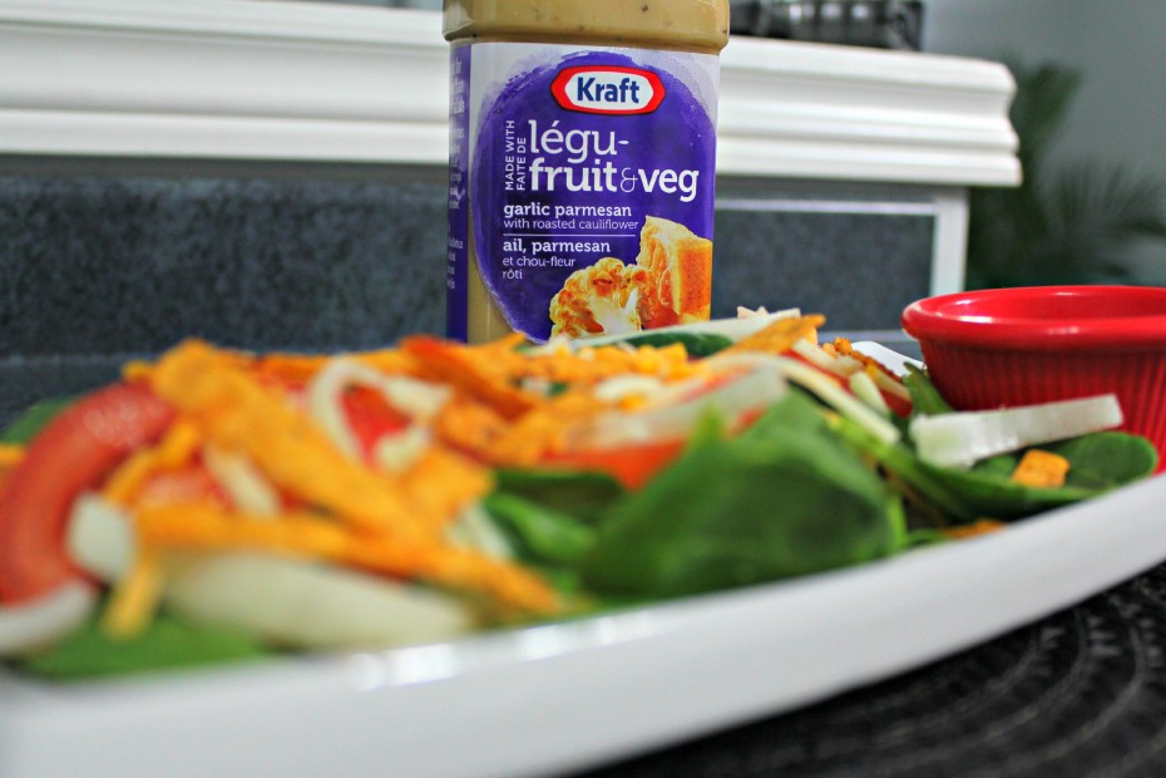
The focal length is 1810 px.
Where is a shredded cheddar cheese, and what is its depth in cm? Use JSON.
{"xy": [344, 551], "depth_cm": 24.4}
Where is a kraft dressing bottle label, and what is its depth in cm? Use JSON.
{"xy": [579, 186], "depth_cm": 43.2}
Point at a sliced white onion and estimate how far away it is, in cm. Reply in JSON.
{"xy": [272, 590], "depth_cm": 24.3}
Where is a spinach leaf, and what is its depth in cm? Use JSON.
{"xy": [746, 512], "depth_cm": 26.5}
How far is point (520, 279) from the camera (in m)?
0.437
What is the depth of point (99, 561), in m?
0.249
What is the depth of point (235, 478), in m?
0.253
